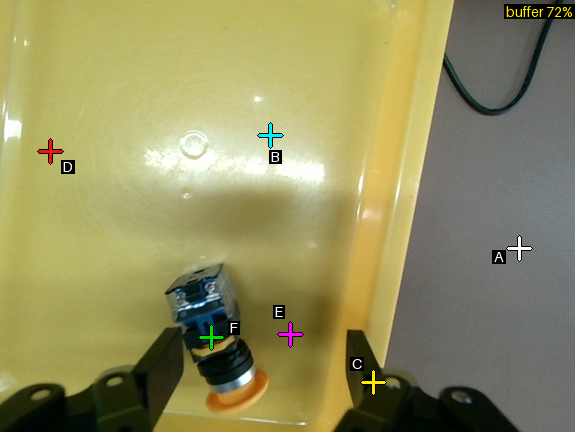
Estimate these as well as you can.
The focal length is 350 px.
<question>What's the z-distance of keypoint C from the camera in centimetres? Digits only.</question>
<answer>11.2</answer>
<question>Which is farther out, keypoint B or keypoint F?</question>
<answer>keypoint B</answer>
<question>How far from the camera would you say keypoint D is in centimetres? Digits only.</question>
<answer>20.3</answer>
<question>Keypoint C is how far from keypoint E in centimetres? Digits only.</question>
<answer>12.0</answer>
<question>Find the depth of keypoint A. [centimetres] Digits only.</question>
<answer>24.0</answer>
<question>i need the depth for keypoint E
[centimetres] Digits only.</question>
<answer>22.7</answer>
